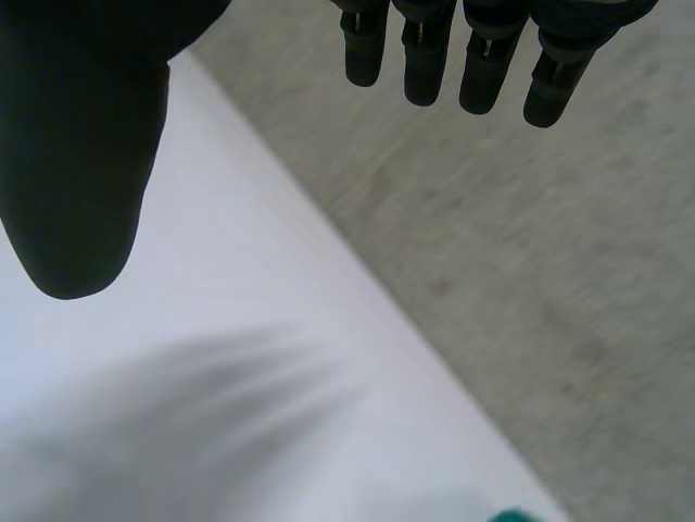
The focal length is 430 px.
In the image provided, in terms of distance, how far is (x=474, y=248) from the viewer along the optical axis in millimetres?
600

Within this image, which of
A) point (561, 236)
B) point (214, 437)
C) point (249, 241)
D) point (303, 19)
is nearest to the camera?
point (214, 437)

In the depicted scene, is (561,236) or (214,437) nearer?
(214,437)

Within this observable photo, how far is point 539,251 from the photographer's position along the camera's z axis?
1.846ft

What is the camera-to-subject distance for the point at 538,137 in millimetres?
568

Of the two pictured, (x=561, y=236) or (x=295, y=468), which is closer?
(x=295, y=468)

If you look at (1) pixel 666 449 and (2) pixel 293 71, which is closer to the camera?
(1) pixel 666 449

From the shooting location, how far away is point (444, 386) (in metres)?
0.54

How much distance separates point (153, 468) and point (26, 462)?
50 millimetres

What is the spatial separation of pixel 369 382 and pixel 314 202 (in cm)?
38.4

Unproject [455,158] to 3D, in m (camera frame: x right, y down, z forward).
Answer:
(0.161, -0.143, 0.615)

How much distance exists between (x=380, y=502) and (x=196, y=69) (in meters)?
0.78

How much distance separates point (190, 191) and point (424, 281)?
35.8 centimetres

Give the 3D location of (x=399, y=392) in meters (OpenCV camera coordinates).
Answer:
(0.056, 0.135, 0.429)

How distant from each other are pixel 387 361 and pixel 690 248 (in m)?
0.38

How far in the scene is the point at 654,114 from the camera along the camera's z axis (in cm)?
51.3

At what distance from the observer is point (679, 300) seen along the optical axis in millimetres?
495

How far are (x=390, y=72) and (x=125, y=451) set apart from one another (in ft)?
2.06

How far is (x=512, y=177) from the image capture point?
0.58 m

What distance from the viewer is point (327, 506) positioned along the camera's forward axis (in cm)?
25.0

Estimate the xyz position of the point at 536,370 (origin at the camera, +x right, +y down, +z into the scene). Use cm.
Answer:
(25.3, 14.8, 55.8)

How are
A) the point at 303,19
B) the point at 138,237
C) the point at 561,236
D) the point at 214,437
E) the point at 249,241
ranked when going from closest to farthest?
1. the point at 214,437
2. the point at 138,237
3. the point at 249,241
4. the point at 561,236
5. the point at 303,19

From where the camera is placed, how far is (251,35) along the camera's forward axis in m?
0.79
